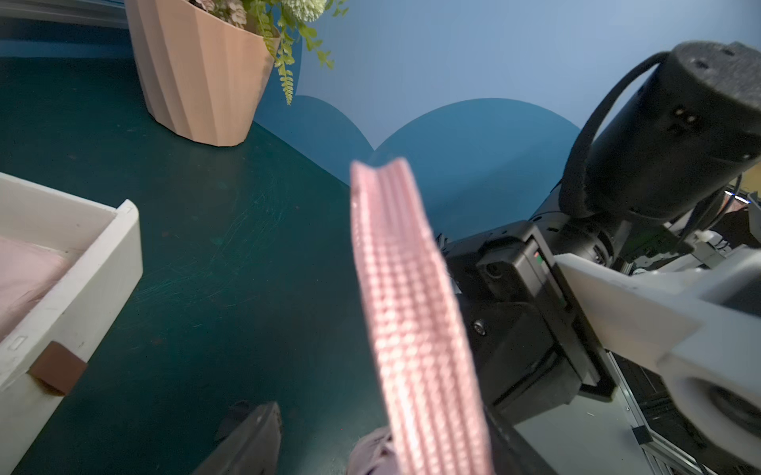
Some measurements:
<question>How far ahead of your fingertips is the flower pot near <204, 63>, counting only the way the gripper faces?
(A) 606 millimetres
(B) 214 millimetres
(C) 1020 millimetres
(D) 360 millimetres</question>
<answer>D</answer>
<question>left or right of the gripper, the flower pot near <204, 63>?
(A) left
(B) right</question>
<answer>A</answer>
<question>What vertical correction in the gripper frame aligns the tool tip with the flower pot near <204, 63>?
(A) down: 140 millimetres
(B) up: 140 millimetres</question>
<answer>B</answer>
